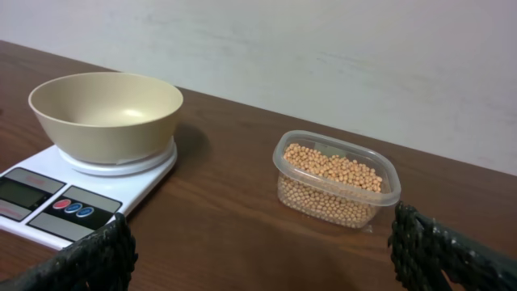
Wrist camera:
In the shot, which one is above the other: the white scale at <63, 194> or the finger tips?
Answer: the white scale at <63, 194>
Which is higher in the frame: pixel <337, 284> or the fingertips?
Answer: the fingertips
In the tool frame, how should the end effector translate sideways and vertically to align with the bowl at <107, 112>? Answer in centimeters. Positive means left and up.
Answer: [22.5, -4.8]
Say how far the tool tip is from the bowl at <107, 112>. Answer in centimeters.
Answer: 37.9
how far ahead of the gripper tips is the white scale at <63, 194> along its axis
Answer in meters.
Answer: 0.163
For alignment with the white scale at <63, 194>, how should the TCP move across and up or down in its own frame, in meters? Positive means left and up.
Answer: [0.212, -0.097]
